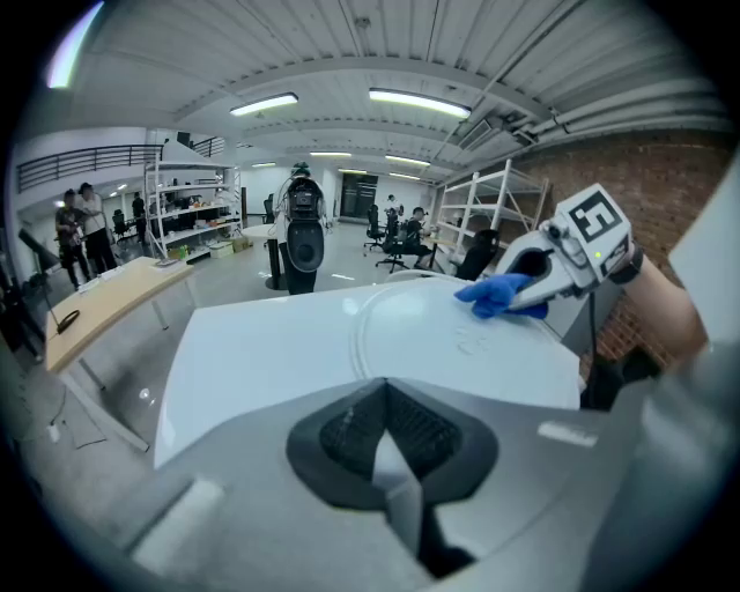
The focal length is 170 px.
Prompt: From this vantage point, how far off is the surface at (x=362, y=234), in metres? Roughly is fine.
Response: 5.31 m.

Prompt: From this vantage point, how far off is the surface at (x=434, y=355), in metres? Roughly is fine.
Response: 0.15 m.

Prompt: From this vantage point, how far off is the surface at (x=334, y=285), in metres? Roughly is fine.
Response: 2.45 m.

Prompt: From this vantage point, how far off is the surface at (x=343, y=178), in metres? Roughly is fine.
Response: 4.56 m.

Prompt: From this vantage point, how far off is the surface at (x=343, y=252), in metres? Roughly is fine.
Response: 3.70 m.

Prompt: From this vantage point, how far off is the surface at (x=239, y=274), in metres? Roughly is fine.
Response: 2.34 m.

